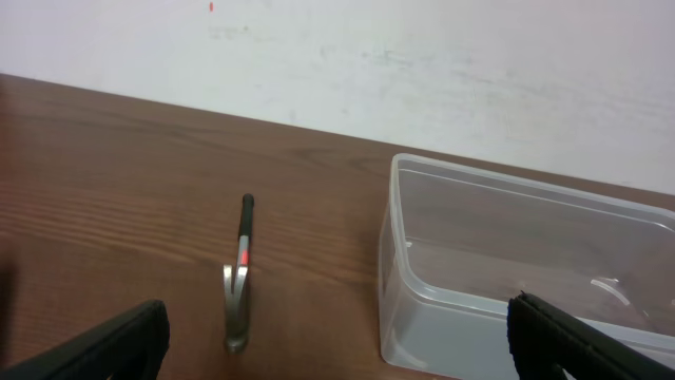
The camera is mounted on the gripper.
L/R of the box seen at (490, 235) w.r.t. gripper = right
the box seen at (490, 235) forward separation from the gripper tips along the tool axis (centimetres) = 25.2
